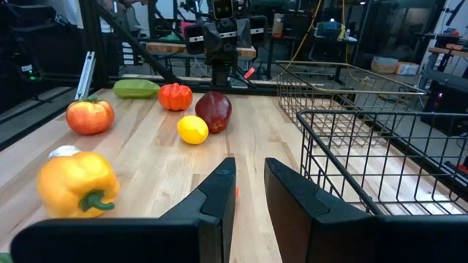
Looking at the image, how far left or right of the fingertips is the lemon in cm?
left 8.4 cm

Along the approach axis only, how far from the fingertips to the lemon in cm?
30.5 cm

